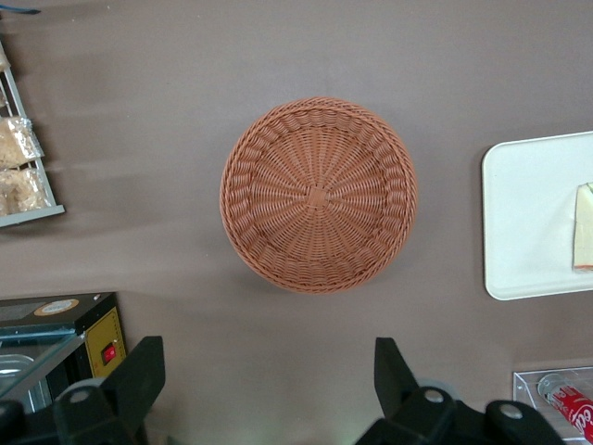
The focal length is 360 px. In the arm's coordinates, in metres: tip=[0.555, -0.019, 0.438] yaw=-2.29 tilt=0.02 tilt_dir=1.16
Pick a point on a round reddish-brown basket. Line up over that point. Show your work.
Round reddish-brown basket: at (318, 187)
Going straight down, the gripper lands at: (296, 214)
Offset right in the image: about 0.035 m
Offset up in the image: about 0.042 m
Image right, in the arm's axes = (cos(yaw), sin(yaw)) = (cos(-2.29), sin(-2.29)) = (-0.659, -0.752)
Image up, in the arm's axes = (-sin(yaw), cos(yaw)) = (0.752, -0.659)
Move = offset right * image right + offset up * image up = 0.035 * (-0.659, -0.752) + 0.042 * (0.752, -0.659) = (0.009, -0.054) m
Target = tip + move = (0.555, -0.019) + (0.009, -0.054) = (0.564, -0.073) m
Length of the move = sqrt(0.009^2 + (-0.054)^2) = 0.055 m
Lined up already (within 0.02 m)? 0.055 >= 0.02, so no
